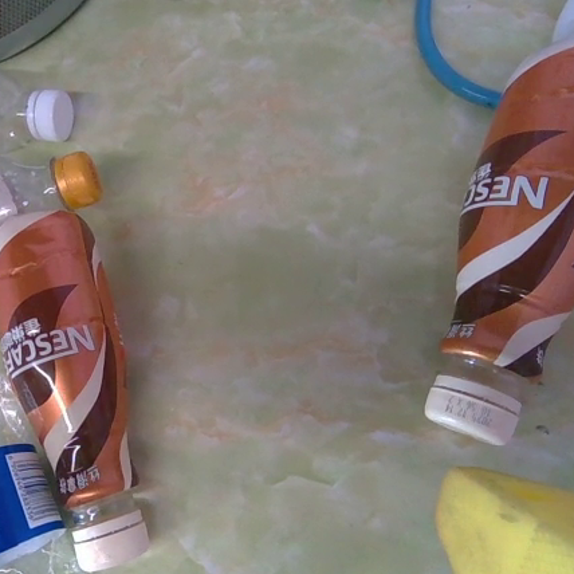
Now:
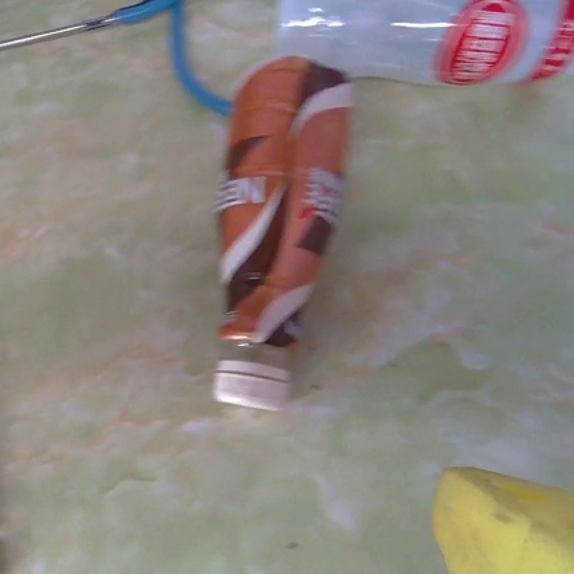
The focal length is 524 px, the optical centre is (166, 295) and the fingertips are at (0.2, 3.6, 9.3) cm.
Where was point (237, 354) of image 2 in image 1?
[463, 371]
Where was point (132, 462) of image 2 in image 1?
[307, 458]
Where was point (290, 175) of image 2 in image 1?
out of view
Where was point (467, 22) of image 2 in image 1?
out of view
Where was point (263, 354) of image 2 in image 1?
[497, 379]
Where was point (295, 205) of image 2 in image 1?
out of view
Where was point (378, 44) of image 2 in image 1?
out of view
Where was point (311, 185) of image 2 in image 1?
out of view
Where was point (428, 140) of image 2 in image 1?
out of view
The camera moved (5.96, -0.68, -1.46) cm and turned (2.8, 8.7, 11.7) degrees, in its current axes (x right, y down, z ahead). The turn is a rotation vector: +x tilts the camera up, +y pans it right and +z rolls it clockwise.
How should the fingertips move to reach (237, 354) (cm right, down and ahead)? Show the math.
In image 1: (463, 371)
Lens distortion: small
Without the rotation = (463, 371) rotated by (-2.8, -8.7, -11.7) degrees = (378, 341)
Disparity in x = 378 − 237 = 141 px
Pixels from centre = 378 − 166 = 212 px
Depth = (focal length × move right − pixels from centre × move ahead) ÷ disparity = (524 × 5.96 − 212 × (-1.46)) ÷ 141 = (3123.04 − (-309.52)) ÷ 141 = 3432.56 ÷ 141 = 24.3 cm
Right of the camera = (x − centre x) × depth ÷ focal length = (237 − 166) × 24.3 ÷ 524 = 3.3 cm
Down from the camera = (y − centre y) × depth ÷ focal length = (354 − 295) × 24.3 ÷ 524 = 2.7 cm
From the fingertips = (right, down, depth) − fingertips = (3.3, 2.7, 24.3) − (0.2, 3.6, 9.3) = (3.1, -0.9, 15.0) cm
Between the fingers? no
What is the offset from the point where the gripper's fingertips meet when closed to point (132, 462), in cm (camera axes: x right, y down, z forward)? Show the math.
In image 1: (307, 458)
Lens distortion: small
Without the rotation = (307, 458) rotated by (-2.8, -8.7, -11.7) degrees = (258, 457)
Disparity in x = 258 − 132 = 126 px
Pixels from centre = 258 − 166 = 92 px
Depth = (focal length × move right − pixels from centre × move ahead) ÷ disparity = (524 × 5.96 − 92 × (-1.46)) ÷ 126 = (3123.04 − (-134.32)) ÷ 126 = 3257.36 ÷ 126 = 25.9 cm
Right of the camera = (x − centre x) × depth ÷ focal length = (132 − 166) × 25.9 ÷ 524 = -1.7 cm
Down from the camera = (y − centre y) × depth ÷ focal length = (462 − 295) × 25.9 ÷ 524 = 8.3 cm
From the fingertips = (right, down, depth) − fingertips = (-1.7, 8.3, 25.9) − (0.2, 3.6, 9.3) = (-1.9, 4.7, 16.6) cm
Between the fingers? no
